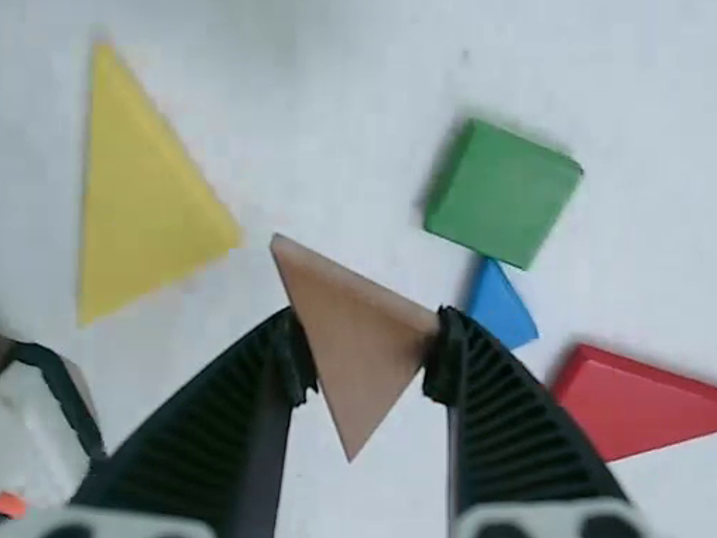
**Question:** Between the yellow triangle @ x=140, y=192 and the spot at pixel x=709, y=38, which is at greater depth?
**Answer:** The farther one is the yellow triangle @ x=140, y=192.

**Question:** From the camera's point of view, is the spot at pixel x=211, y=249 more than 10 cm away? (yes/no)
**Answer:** yes

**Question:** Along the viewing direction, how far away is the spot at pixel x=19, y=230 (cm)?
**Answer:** Close to 20.9 cm.

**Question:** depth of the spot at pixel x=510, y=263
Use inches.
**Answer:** 7.5 in.

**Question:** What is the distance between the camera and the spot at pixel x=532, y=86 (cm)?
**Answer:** About 17.6 cm from the camera.

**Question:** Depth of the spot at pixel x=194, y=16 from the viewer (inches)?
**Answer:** Around 6.8 in.

